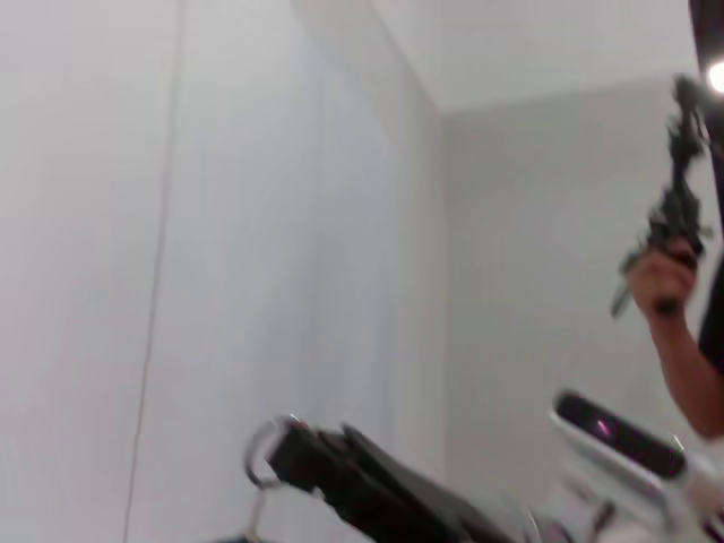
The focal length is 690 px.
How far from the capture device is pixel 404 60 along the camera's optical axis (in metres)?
1.62

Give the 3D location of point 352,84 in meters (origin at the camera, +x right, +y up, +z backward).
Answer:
(-0.004, 0.362, -1.313)

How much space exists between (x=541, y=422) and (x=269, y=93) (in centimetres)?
99.5

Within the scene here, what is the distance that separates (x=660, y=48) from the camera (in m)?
1.69

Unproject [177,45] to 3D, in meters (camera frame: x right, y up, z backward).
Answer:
(-0.208, 0.269, -0.813)

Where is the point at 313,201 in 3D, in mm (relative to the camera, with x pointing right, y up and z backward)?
(-66, 118, -1111)

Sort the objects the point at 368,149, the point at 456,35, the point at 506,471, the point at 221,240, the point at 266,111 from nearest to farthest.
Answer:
the point at 221,240, the point at 266,111, the point at 368,149, the point at 506,471, the point at 456,35

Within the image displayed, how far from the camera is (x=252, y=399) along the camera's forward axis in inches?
35.30

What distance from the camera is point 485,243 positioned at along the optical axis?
5.686 ft

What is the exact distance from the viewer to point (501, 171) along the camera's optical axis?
5.775ft

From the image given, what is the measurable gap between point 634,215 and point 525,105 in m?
0.39

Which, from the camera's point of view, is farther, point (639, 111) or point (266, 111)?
point (639, 111)

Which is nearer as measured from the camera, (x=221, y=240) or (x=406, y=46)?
(x=221, y=240)

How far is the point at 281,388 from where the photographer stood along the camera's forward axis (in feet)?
3.16

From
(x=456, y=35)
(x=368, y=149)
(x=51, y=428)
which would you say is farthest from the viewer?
(x=456, y=35)

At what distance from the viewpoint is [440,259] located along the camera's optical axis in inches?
68.98

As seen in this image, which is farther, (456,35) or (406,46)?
(456,35)

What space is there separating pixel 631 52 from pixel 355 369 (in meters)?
1.10

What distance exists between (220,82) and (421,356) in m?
0.85

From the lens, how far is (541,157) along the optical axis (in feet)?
5.67

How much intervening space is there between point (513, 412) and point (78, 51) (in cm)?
125.2

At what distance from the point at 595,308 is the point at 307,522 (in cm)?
91.3

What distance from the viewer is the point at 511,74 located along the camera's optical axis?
1.81 m
